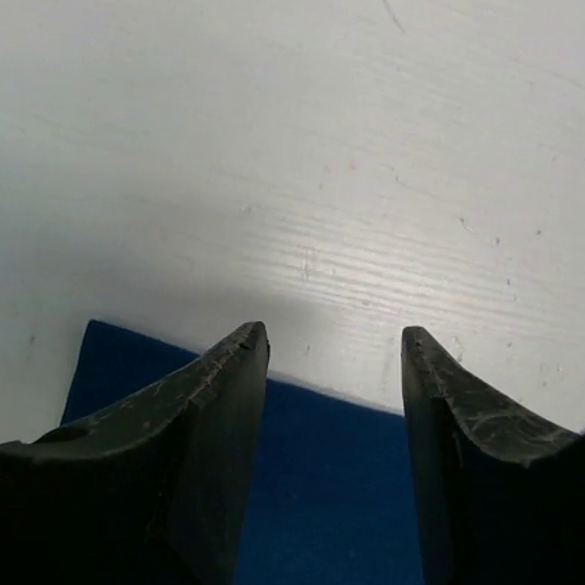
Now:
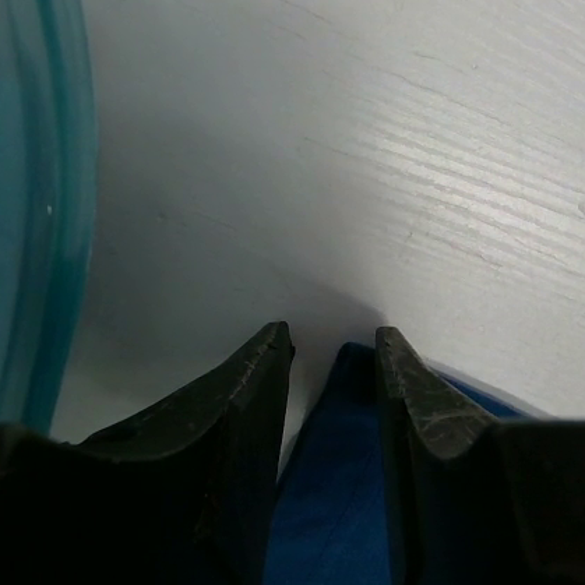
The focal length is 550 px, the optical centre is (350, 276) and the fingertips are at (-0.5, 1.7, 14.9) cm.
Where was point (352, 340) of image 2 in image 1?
[97, 318]
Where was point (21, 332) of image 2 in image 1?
out of view
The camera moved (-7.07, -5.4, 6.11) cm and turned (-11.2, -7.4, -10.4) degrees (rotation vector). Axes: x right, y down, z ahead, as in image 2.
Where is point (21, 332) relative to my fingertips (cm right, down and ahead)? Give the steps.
Same point in image 1: out of view, so can't triangulate
Depth by eye ≈ 14.7 cm
Right of the camera = (x − centre x) × depth / focal length = (21 − 350) × 14.7 / 550 = -8.8 cm
Down from the camera = (y − centre y) × depth / focal length = (332 − 276) × 14.7 / 550 = 1.5 cm
Offset = (right, down, depth) − fingertips = (-8.8, 1.5, 14.7) − (-0.5, 1.7, 14.9) = (-8.3, -0.2, -0.2) cm
Would closing now pinch that exact spot? no
